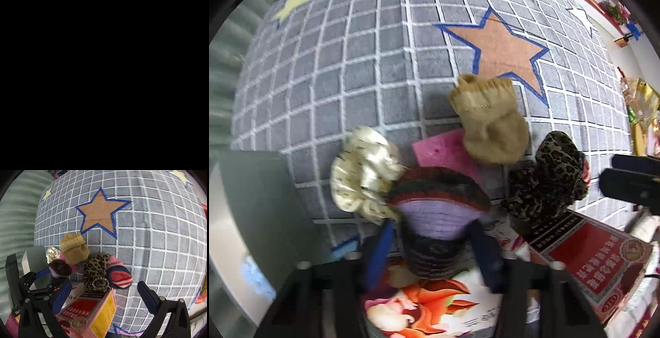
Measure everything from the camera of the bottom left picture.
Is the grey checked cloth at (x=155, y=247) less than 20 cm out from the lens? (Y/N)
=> Y.
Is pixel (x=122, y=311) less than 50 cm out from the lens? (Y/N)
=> Y.
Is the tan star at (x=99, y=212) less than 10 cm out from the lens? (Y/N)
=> N.
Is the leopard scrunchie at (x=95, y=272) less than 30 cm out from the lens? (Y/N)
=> Y.
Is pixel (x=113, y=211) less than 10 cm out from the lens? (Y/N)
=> N.
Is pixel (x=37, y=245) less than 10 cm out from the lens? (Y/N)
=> N.
